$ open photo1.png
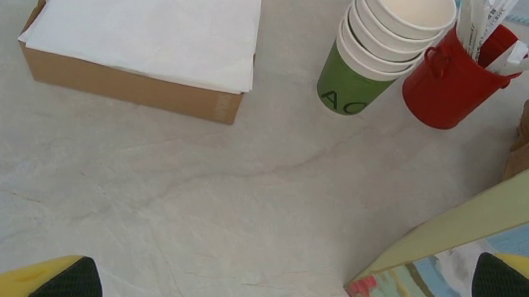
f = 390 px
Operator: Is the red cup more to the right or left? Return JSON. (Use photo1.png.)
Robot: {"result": "right"}
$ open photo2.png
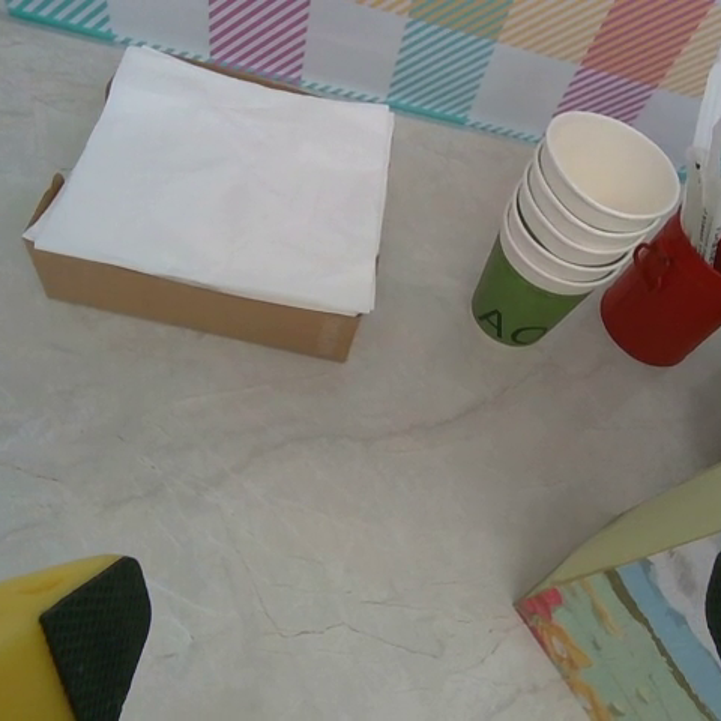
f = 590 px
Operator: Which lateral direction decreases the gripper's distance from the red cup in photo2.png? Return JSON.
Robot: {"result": "right"}
